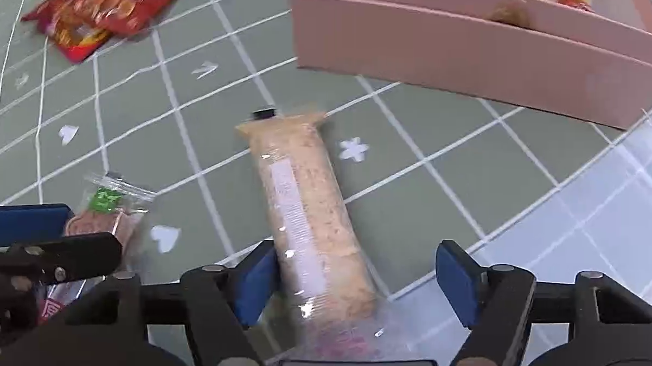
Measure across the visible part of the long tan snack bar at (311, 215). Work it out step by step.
Actual span ≈ 2.7 cm
Opposite edges: (271, 227), (344, 206)
Apparent span = √((344 − 271)² + (227 − 206)²) = 76 px
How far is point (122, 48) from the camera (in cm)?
24.9
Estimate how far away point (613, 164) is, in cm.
19.2
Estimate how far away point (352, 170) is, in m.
0.19
